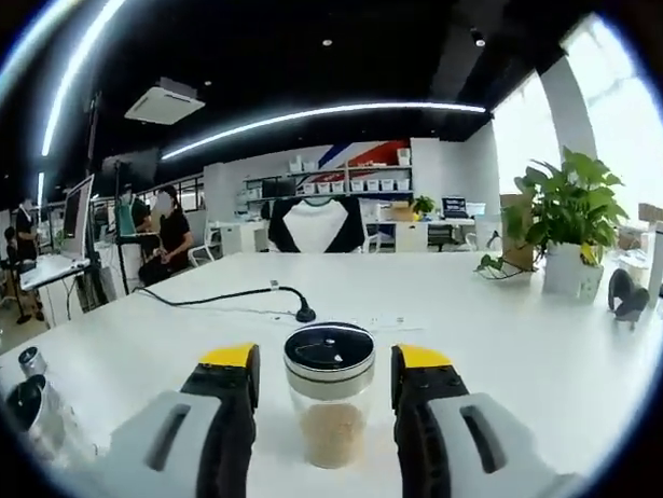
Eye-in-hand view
Please verify whether the lens is less than 300 cm from the surface at (453, 156). Yes or no?
No
Measure the straight-line distance from the surface at (456, 282) to the surface at (408, 254). [centimeters]
37
What's the depth to the surface at (368, 144), in centimeters?
474
In terms of distance to the camera, which is greater: the surface at (262, 105) or the surface at (408, 254)?
surface at (262, 105)
farther from camera: the surface at (456, 282) or the surface at (266, 246)?
surface at (266, 246)
So how far away from us is the surface at (383, 315) in this picture, in centimeters?
40
how far away is the surface at (453, 156) from the surface at (368, 144)
[centimeters]
196
